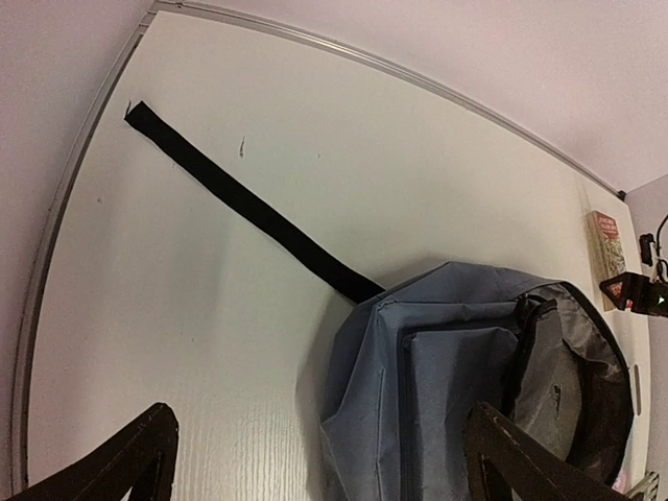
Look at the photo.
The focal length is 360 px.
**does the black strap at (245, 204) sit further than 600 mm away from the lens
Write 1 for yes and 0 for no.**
0

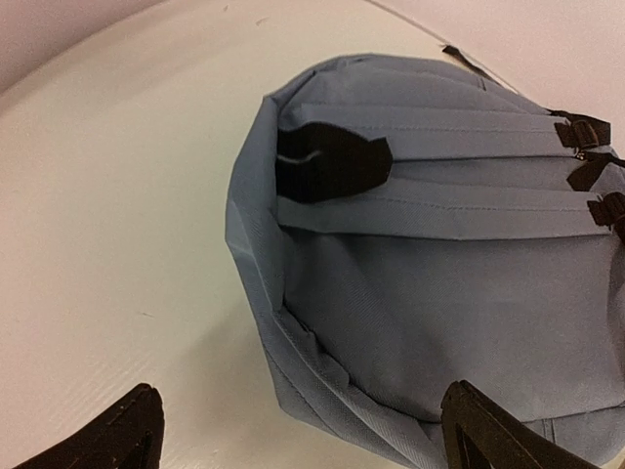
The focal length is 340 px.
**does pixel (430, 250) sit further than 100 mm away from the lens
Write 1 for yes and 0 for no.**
1

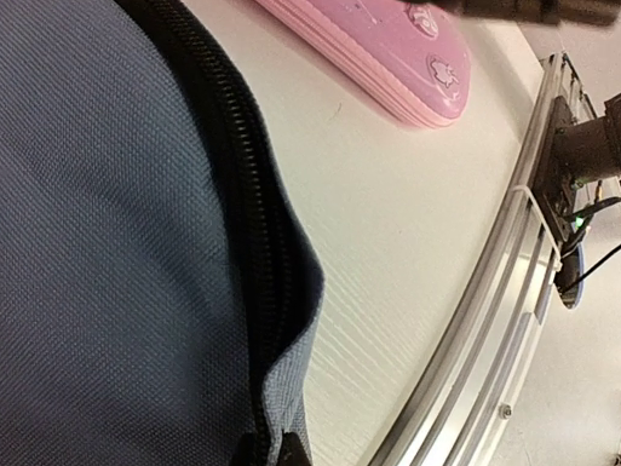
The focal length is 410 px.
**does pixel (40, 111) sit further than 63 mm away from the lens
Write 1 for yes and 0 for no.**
1

